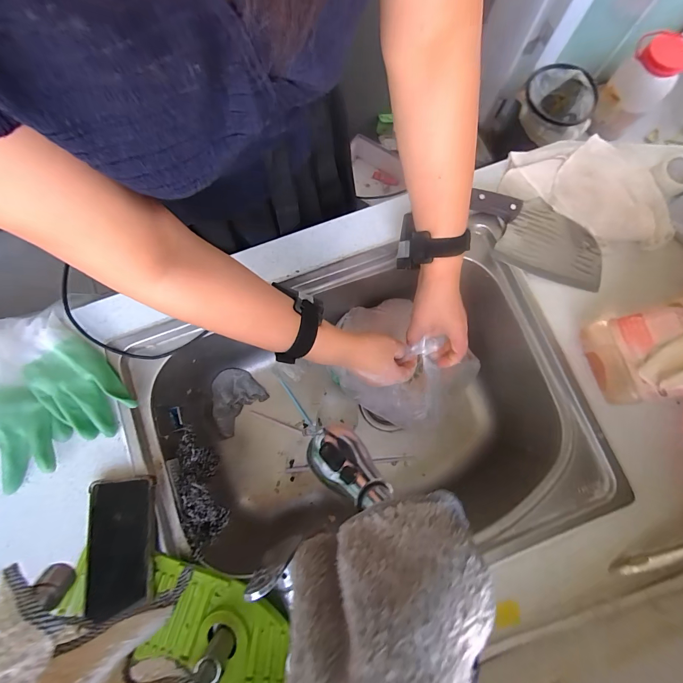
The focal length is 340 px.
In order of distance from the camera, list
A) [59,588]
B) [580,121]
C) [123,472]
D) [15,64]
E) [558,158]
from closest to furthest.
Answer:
[15,64] < [59,588] < [123,472] < [558,158] < [580,121]

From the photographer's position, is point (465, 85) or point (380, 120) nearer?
point (465, 85)

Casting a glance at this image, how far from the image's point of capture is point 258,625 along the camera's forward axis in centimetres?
38.2

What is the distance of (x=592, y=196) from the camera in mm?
464

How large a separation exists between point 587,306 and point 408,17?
16.58 inches

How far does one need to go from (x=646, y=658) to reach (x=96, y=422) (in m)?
0.652

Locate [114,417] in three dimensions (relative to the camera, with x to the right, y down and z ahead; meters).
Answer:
(-0.296, 0.099, 0.447)

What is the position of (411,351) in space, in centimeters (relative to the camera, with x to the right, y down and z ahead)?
(9.6, 1.3, 46.8)

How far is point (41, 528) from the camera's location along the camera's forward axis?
1.382 ft

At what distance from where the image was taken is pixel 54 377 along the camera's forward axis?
1.428ft

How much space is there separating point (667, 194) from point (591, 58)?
1038 mm

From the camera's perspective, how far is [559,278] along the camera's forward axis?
485mm

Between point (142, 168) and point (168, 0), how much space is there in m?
0.080

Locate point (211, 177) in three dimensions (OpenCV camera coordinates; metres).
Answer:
(-0.091, -0.115, 0.241)

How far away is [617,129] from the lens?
51.81 inches

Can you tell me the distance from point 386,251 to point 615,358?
315 millimetres

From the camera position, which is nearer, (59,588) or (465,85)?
(59,588)

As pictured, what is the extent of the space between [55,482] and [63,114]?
45.5 centimetres

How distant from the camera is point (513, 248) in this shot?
47.9 centimetres

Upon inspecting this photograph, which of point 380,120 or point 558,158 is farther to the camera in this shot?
point 380,120

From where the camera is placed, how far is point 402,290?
22.84 inches

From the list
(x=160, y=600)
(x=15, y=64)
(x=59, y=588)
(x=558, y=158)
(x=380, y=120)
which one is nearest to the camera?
(x=15, y=64)

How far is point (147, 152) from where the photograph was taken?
19.4 cm
